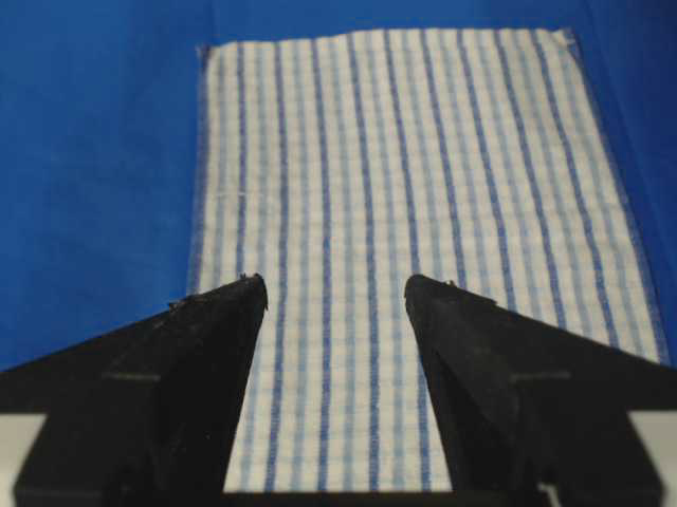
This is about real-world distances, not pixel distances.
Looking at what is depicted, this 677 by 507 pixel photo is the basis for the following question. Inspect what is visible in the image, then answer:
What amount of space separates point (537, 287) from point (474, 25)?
212mm

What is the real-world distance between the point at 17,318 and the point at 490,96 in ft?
1.09

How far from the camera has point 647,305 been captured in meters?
0.40

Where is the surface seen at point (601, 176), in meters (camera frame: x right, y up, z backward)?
(0.171, 0.055, -0.440)

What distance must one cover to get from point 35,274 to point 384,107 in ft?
0.81

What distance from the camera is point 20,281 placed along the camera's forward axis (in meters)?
0.41

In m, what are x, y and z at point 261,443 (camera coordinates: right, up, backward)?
(-0.039, -0.096, -0.366)

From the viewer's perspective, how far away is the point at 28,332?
39.1 centimetres

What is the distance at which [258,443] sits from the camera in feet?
1.20

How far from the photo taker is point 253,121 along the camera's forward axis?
1.522ft

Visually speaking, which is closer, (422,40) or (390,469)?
(390,469)

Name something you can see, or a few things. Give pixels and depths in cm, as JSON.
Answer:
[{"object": "towel", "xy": [401, 189], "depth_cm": 43.9}]

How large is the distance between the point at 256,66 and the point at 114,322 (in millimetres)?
209

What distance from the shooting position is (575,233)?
422mm

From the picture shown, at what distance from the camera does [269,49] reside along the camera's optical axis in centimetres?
49.4

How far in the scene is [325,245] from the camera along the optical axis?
42.1 centimetres
